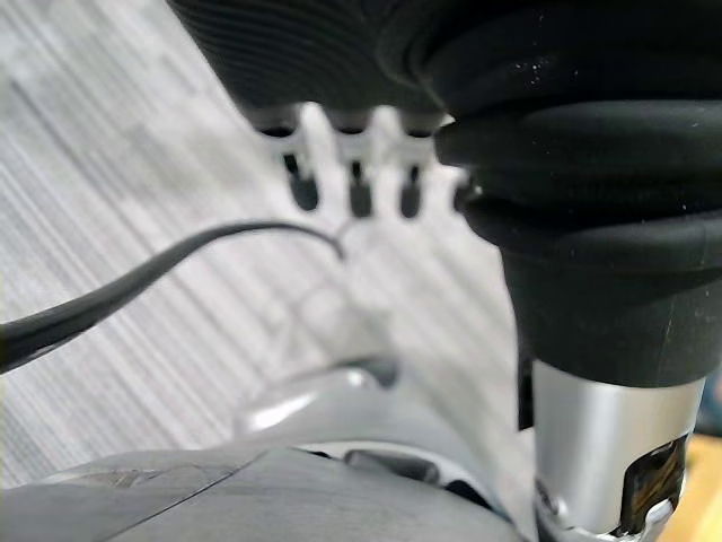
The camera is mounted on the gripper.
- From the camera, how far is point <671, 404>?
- around 67 mm
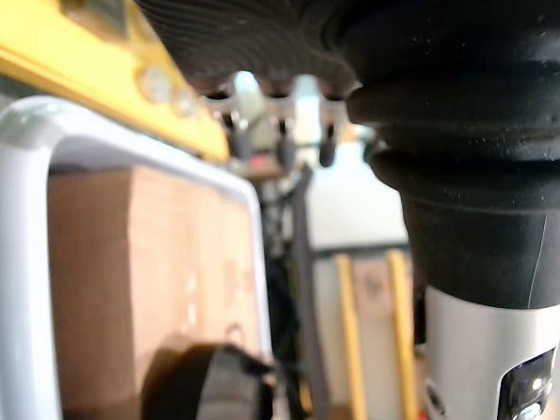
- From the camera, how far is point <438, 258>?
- around 68 mm
